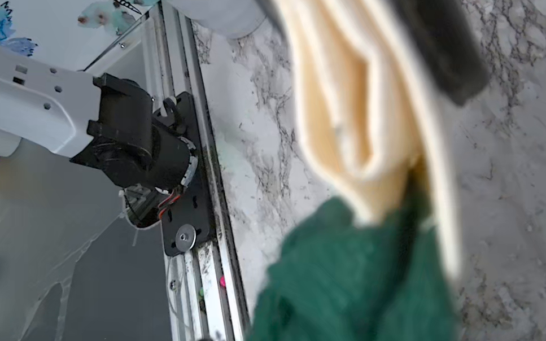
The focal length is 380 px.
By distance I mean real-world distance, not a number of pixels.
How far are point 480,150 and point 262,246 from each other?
0.723 ft

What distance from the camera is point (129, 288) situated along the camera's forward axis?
0.475 meters

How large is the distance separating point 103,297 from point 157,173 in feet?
0.614

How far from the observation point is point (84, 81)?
0.345 metres

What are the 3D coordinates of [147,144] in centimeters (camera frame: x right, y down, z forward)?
(-12.7, -2.5, 38.2)

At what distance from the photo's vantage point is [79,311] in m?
0.509

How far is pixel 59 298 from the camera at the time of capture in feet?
1.766

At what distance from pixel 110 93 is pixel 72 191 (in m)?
0.298

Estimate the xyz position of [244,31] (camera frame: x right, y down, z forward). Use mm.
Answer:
(-38, -171, 488)

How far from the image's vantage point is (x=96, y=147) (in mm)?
342

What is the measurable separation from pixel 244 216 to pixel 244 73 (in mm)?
174

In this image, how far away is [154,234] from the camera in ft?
1.571

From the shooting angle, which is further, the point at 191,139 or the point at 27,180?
the point at 27,180

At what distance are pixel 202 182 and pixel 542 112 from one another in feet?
1.119

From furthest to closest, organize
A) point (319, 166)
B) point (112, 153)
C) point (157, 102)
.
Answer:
point (157, 102)
point (112, 153)
point (319, 166)

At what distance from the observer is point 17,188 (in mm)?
681

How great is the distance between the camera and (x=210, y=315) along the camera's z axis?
0.407 m

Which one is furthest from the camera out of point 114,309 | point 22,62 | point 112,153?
point 114,309

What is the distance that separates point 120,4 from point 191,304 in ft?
1.524

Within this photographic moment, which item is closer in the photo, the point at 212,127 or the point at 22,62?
the point at 22,62

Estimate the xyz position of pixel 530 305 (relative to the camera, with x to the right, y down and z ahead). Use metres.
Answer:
(0.183, 0.089, 0.280)

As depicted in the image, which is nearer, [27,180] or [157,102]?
[157,102]

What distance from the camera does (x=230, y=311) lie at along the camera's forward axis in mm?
398
